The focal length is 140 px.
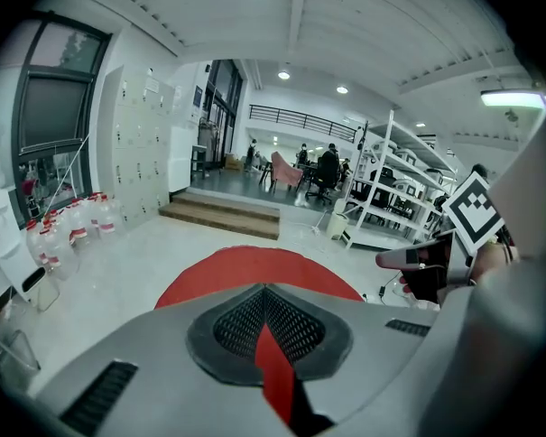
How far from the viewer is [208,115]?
313.0cm

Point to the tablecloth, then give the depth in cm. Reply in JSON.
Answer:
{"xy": [248, 264], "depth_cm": 35.4}

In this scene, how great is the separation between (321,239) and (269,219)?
2.705ft

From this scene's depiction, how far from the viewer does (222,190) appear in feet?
7.296

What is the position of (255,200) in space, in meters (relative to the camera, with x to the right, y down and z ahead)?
(-0.276, -0.285, 2.170)

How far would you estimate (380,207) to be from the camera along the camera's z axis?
2.305 metres

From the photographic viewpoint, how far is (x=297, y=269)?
37.5 centimetres

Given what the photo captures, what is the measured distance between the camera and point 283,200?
240.6cm

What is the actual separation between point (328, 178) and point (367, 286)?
7.634ft

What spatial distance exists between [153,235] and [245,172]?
13.172ft

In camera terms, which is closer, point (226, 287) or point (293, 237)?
point (226, 287)

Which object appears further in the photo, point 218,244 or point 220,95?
point 220,95

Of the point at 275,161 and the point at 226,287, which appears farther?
the point at 275,161

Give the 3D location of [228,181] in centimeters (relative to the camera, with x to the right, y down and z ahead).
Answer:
(-103.1, -88.3, 302.3)

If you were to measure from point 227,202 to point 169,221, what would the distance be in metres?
0.883

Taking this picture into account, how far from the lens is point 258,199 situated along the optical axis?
85.37 inches

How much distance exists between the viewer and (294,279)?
1.108ft

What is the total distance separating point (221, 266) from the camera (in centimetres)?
32.5
